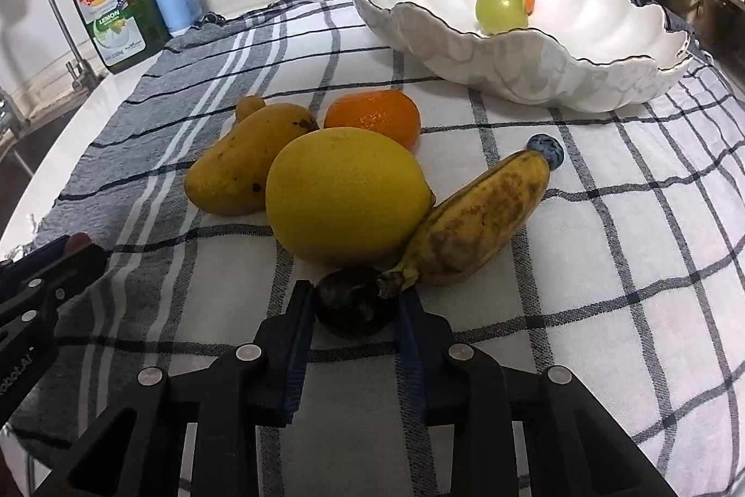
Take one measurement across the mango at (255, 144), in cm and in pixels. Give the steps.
Physical span ≈ 6.7 cm
Opposite edges: (210, 213), (284, 102)
Span in pixels = √((284 − 210)² + (213 − 102)²) = 133 px
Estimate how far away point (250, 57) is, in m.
0.301
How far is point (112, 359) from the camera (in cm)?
12.1
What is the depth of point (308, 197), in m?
0.109
